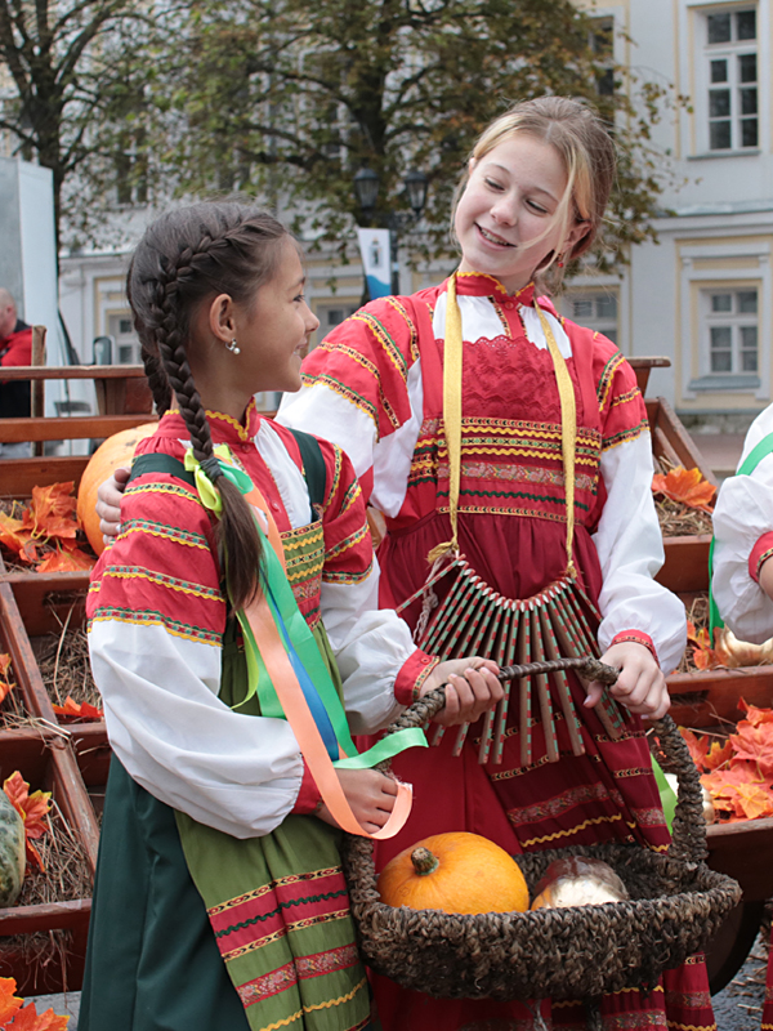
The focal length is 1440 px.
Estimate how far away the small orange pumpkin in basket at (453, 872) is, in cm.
204.5
